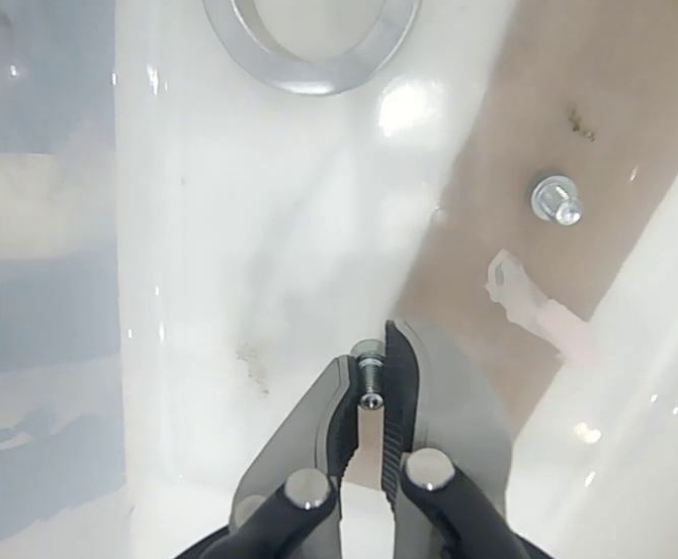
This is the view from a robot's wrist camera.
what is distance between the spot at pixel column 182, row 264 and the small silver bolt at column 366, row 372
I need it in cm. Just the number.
7.4

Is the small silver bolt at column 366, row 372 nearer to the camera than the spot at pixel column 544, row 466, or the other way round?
small silver bolt at column 366, row 372

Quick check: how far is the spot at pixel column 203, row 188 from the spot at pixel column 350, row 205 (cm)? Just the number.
4.4

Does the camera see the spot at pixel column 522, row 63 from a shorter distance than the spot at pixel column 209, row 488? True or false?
true

